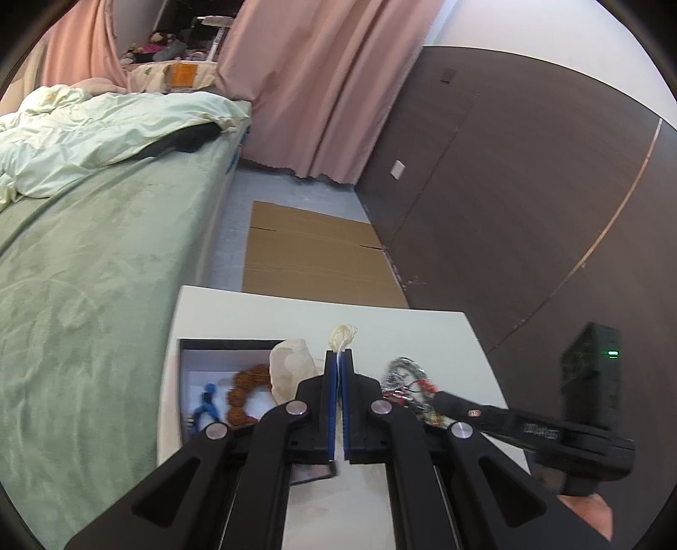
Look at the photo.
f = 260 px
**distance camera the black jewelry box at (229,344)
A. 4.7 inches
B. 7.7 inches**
B.

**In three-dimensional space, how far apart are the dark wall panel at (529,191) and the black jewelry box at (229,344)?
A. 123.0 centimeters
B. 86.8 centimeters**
B.

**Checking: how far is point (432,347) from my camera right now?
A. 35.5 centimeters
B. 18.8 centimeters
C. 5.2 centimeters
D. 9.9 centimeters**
A.

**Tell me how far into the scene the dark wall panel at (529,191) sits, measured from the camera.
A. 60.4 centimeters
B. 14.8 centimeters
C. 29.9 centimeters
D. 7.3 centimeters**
A.

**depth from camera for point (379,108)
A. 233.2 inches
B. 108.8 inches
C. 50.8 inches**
C.

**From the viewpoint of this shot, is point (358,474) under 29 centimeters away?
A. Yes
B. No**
A.

